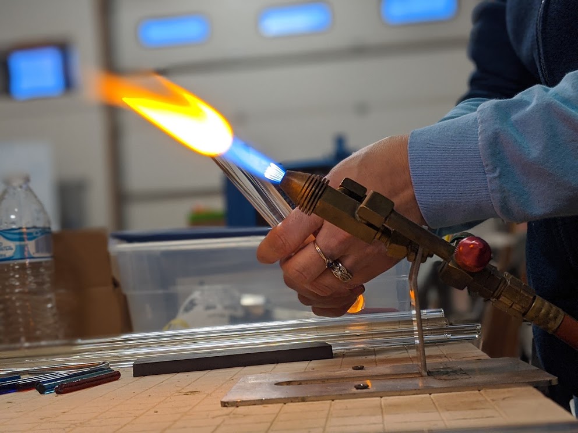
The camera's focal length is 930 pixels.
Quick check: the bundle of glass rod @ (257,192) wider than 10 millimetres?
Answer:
yes
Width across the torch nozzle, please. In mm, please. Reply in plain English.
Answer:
Around 23 millimetres, I'd say.
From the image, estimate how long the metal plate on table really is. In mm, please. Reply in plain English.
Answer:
221 millimetres, roughly.
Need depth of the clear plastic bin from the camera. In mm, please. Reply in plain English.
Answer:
1059 millimetres.
